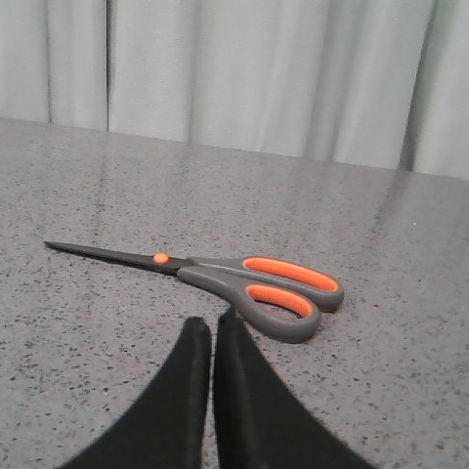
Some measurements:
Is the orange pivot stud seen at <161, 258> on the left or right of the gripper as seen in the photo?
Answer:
Left
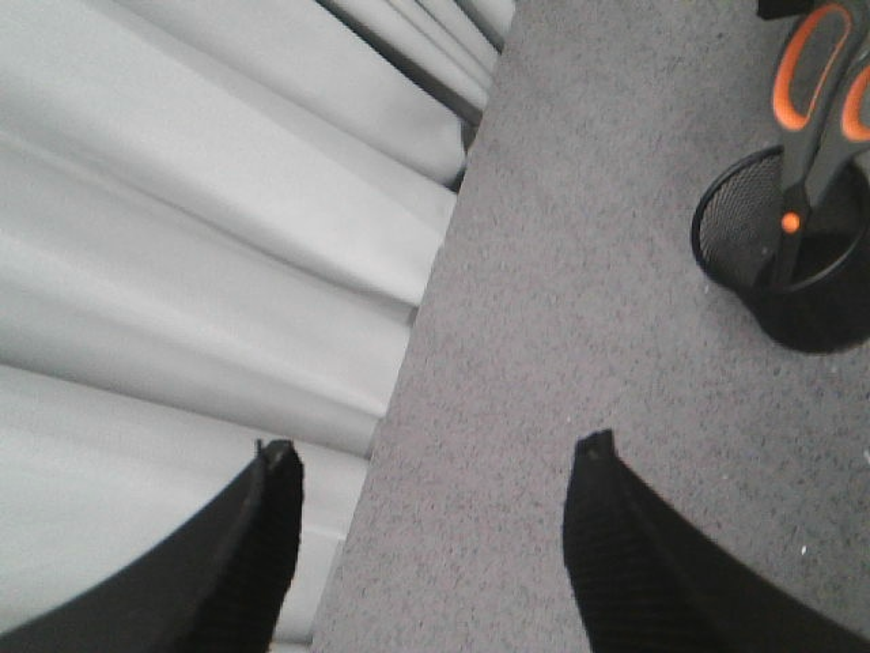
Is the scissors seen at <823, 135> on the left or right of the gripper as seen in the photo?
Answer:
Right
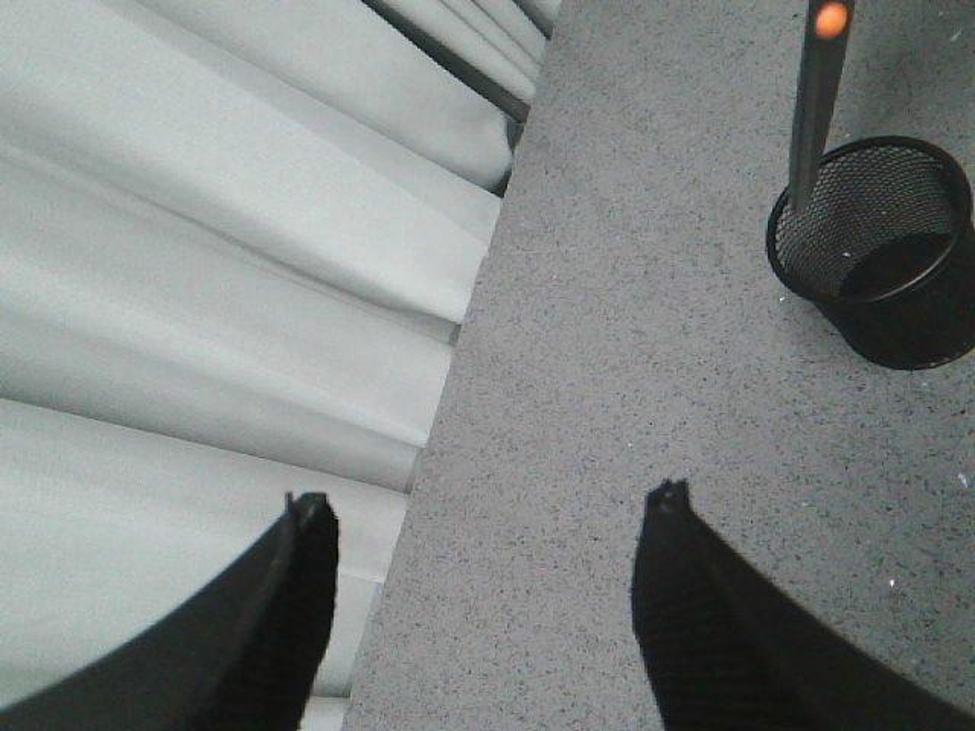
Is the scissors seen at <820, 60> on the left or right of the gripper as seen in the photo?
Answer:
Right
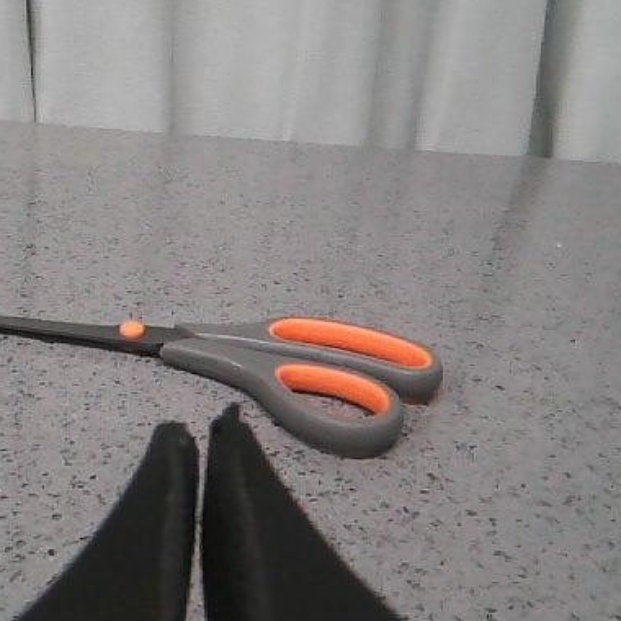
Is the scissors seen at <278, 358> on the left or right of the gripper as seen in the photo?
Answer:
Right
